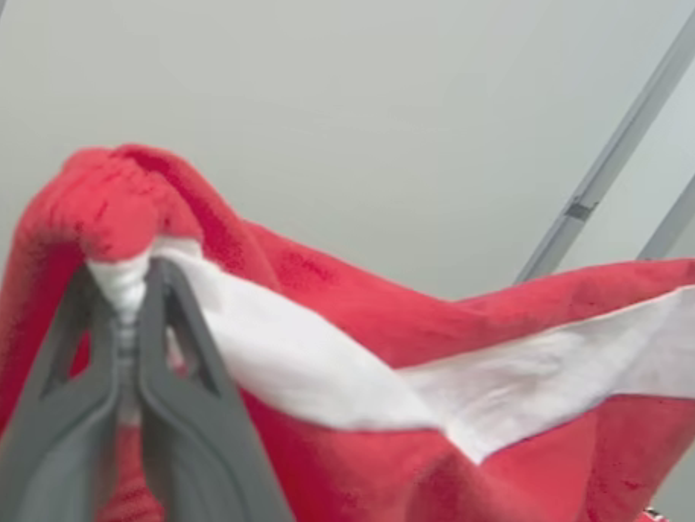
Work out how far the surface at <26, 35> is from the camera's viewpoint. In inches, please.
23.2 inches.
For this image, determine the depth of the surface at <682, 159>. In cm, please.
118.8 centimetres.
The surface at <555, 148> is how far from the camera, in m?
1.239 metres.
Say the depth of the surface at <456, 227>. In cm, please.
118.2 centimetres.
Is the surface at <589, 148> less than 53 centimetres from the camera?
No.
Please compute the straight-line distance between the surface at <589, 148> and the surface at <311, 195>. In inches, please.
22.2 inches.
